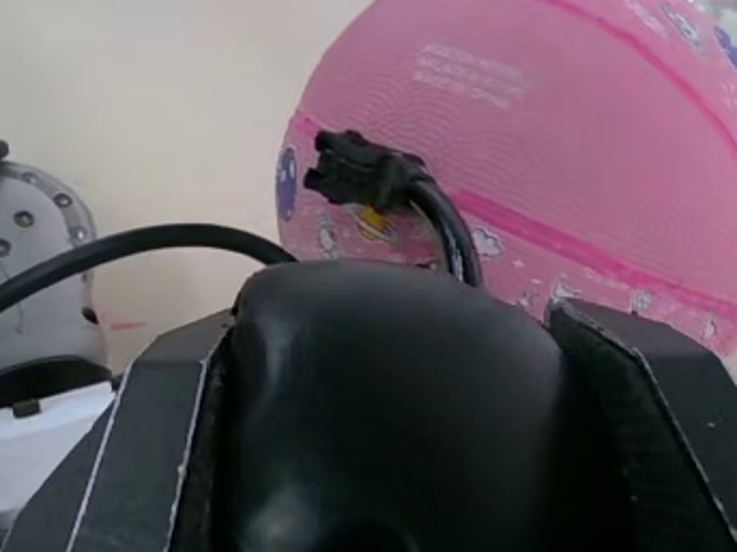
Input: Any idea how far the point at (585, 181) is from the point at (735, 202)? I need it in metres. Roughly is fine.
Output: 0.05 metres
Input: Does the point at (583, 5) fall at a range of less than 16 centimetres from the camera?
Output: No
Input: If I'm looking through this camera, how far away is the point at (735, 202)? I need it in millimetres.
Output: 248 millimetres
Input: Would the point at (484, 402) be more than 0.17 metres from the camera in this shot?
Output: No
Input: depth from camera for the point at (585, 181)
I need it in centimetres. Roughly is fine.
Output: 23 centimetres
